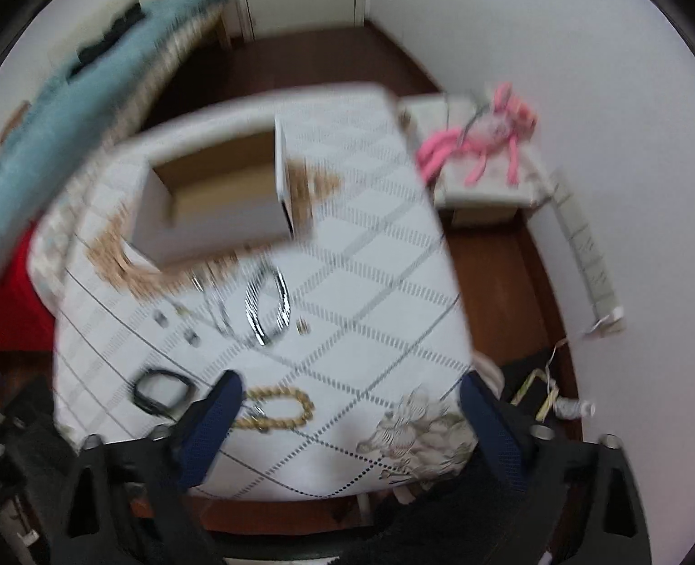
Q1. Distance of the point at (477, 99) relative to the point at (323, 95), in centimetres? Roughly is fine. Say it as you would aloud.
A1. sixty-two centimetres

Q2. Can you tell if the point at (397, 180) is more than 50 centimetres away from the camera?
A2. nope

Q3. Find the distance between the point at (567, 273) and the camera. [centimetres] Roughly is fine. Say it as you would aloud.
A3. sixty centimetres

